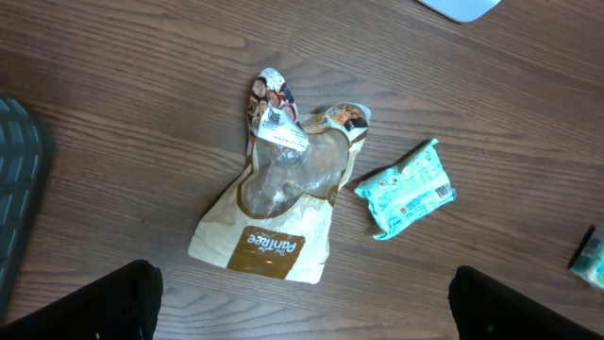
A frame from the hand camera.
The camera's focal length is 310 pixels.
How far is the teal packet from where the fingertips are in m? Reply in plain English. Straight-line range from the fingertips to the teal packet: 0.282 metres.
